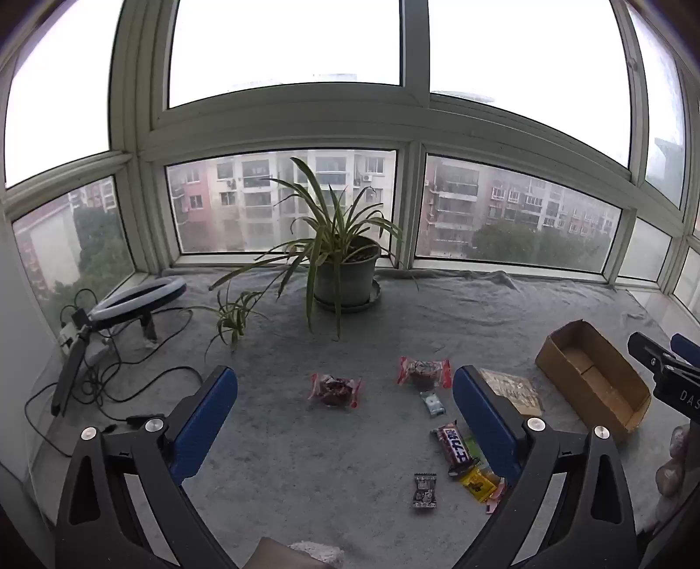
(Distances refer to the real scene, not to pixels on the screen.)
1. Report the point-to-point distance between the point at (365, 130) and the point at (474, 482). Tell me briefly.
About 0.637 m apart.
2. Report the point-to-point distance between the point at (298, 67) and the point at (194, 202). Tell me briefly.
About 0.460 m apart.
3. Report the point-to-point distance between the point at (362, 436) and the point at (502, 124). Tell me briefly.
About 0.680 m apart.
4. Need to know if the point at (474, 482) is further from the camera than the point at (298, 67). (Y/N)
N
